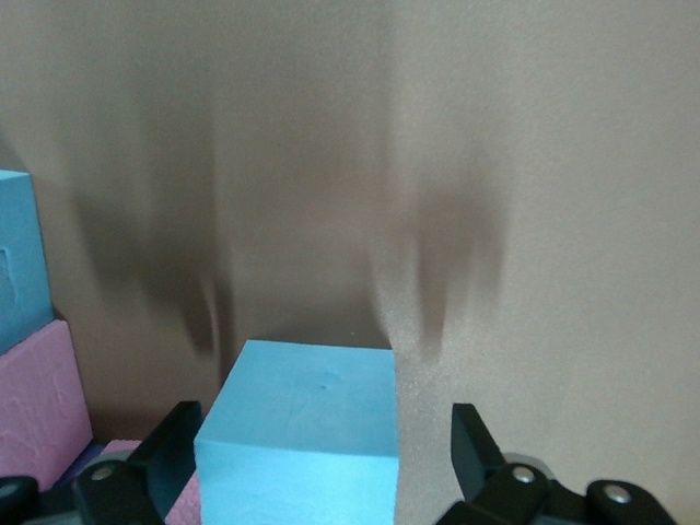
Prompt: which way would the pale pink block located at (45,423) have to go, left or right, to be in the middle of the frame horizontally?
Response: right

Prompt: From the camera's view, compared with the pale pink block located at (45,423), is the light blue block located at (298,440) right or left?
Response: right

